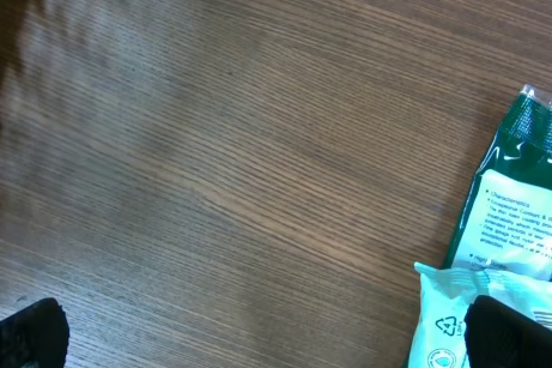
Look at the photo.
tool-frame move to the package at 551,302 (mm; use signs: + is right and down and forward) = 138, 63, 73
